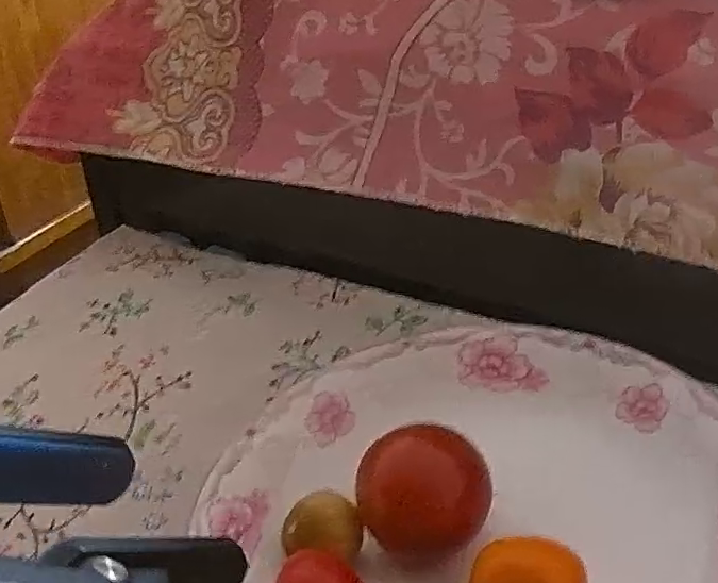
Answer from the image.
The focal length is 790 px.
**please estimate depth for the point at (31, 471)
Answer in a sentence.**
From the viewpoint of this photo, the point at (31, 471) is 17.0 cm away.

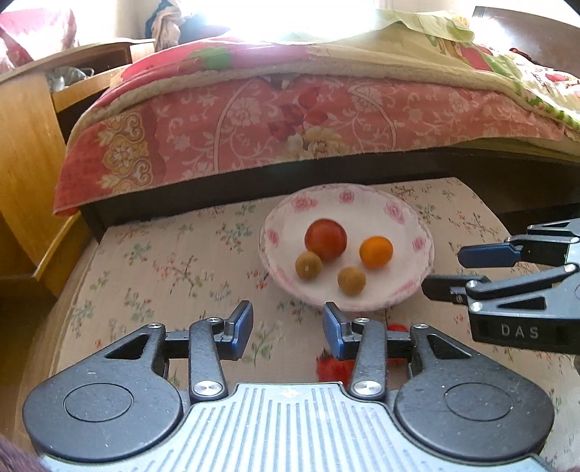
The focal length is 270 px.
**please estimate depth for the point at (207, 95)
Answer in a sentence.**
From the viewpoint of this photo, the point at (207, 95) is 29.5 cm away.

